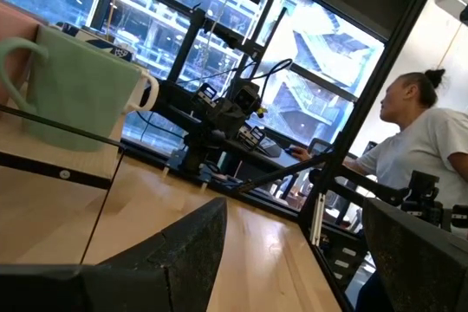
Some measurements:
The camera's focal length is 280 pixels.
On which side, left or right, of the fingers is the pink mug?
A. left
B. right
A

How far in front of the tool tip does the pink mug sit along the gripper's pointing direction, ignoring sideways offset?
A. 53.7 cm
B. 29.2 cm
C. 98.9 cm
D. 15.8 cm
D

